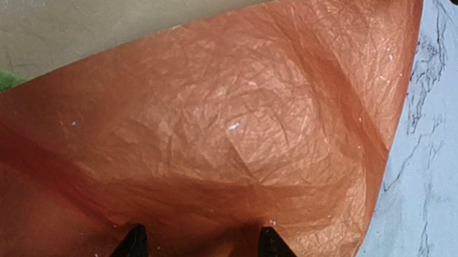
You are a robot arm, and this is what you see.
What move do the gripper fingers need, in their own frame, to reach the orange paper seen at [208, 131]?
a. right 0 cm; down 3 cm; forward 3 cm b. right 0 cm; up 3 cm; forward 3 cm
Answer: b
